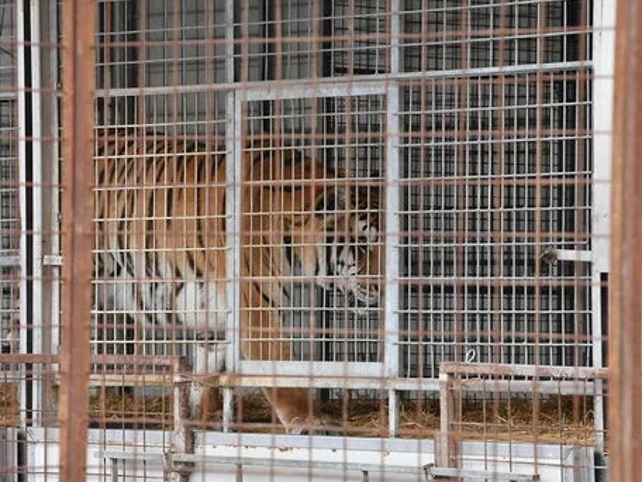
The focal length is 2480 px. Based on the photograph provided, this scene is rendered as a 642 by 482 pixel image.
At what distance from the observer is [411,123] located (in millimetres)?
14642

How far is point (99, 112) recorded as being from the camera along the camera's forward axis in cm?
1426

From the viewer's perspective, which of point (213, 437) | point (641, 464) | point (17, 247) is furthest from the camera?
point (17, 247)

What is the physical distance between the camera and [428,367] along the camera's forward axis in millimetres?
14576

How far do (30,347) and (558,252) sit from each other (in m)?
3.80

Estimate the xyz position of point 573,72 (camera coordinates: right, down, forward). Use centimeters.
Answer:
(123, -82, 1212)

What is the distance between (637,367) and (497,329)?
239 centimetres

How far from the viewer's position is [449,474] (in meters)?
10.5

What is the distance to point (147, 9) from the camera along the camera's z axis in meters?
15.1

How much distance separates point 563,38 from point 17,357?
3.20m

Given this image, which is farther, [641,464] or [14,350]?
[14,350]

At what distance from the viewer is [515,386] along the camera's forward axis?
1057 cm

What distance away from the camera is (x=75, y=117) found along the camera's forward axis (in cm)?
638

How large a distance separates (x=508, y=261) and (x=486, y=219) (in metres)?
0.32

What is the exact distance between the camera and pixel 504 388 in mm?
10631

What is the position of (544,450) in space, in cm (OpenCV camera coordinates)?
(97, 91, 1082)

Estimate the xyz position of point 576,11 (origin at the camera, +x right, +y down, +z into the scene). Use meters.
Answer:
(1.47, -1.32, 14.28)

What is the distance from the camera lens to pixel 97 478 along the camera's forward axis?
1246 cm

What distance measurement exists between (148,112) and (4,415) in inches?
112

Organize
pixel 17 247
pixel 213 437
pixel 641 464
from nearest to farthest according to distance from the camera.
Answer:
pixel 641 464
pixel 213 437
pixel 17 247

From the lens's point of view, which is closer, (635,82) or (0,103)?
(635,82)

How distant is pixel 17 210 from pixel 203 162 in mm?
1208

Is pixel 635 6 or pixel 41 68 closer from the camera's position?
pixel 635 6
